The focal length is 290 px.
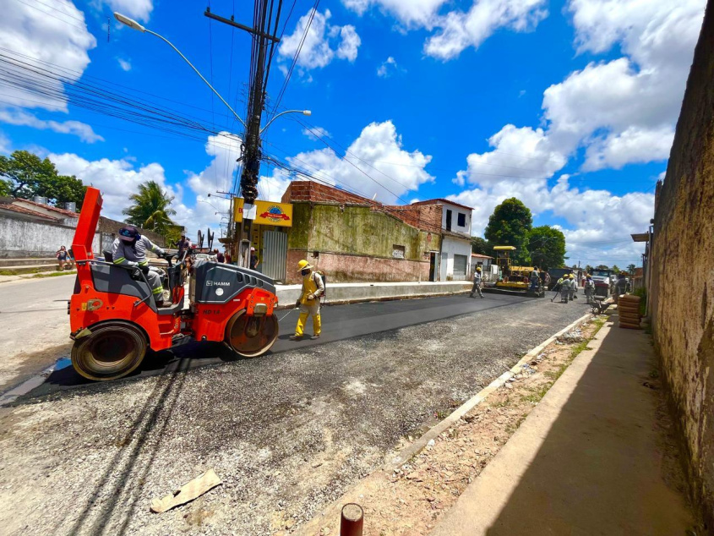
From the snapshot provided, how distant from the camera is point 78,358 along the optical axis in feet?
12.4

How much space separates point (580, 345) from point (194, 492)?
7.63 meters

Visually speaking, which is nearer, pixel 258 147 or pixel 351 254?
pixel 258 147

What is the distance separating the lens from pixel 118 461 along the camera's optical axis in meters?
2.50

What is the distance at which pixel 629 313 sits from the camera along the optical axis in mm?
8133

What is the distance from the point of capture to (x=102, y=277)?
3.78 m

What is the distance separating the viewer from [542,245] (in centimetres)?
4706

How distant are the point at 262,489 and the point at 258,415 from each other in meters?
1.10

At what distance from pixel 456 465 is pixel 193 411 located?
9.45 ft

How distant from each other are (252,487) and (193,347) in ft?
12.6

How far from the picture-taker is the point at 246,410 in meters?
3.39

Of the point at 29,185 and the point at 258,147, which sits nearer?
the point at 258,147

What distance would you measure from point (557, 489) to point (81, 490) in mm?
3614

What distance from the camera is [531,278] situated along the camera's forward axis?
1773cm

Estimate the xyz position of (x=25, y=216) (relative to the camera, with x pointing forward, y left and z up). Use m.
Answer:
(17.06, 19.68, 3.09)

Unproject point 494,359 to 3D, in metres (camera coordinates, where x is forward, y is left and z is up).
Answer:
(5.55, -2.66, -1.77)

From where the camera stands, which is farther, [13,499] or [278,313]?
[278,313]

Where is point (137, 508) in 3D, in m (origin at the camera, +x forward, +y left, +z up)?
(2.05, 1.57, -1.71)

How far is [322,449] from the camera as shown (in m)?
2.78

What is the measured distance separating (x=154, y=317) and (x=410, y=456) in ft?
12.7

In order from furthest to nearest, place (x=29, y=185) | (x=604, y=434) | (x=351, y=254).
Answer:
(x=29, y=185) > (x=351, y=254) > (x=604, y=434)

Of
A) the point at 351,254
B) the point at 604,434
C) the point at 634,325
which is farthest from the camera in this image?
the point at 351,254

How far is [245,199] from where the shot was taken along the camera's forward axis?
9.20m
